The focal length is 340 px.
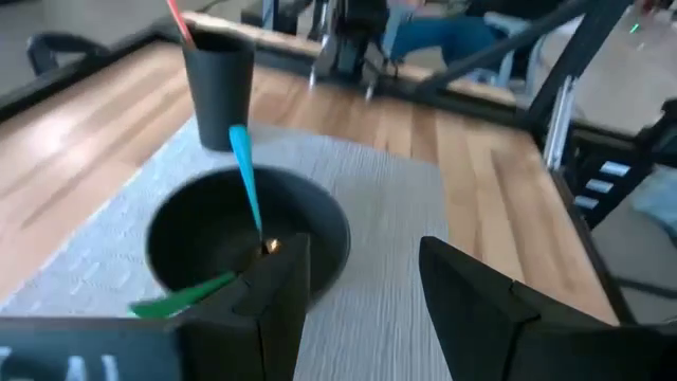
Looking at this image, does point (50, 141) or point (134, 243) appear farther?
point (50, 141)

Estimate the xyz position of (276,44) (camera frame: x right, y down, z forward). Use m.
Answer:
(-0.131, -0.304, 0.696)

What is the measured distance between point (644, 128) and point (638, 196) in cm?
181.3

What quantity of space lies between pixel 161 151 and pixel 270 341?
42.4 cm

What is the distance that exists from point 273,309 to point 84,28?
3.367 m

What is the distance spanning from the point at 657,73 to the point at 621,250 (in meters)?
2.515

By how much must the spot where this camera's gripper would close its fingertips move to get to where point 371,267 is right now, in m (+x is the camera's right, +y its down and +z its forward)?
(0.021, 0.056, 0.241)

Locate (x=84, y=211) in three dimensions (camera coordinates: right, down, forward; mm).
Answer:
(-256, 17, 338)

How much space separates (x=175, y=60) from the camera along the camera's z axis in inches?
23.88

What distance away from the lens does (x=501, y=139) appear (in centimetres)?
60.5

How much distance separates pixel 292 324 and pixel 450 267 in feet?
0.132

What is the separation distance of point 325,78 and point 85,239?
1.504 ft

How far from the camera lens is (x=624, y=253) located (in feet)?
5.803

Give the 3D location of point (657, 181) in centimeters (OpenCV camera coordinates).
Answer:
(180.0, -7.1, 192.8)

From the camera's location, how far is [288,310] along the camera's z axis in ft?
0.245

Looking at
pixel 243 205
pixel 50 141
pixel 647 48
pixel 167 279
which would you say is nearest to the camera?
pixel 167 279

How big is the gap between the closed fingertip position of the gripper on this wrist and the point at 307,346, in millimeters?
205

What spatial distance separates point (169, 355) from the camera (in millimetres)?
36

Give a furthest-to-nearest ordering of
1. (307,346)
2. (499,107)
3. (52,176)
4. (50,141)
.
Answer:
(499,107) → (50,141) → (52,176) → (307,346)

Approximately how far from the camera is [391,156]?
503 mm

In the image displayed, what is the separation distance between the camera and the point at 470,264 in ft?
0.274

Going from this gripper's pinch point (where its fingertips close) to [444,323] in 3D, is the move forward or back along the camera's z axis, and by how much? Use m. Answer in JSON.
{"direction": "back", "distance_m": 0.021}

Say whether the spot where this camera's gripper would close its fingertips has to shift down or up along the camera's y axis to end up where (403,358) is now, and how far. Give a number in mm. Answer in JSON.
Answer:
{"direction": "down", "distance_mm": 119}

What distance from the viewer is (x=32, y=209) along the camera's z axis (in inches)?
13.00

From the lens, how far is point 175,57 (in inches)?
24.15

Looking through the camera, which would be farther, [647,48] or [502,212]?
[647,48]
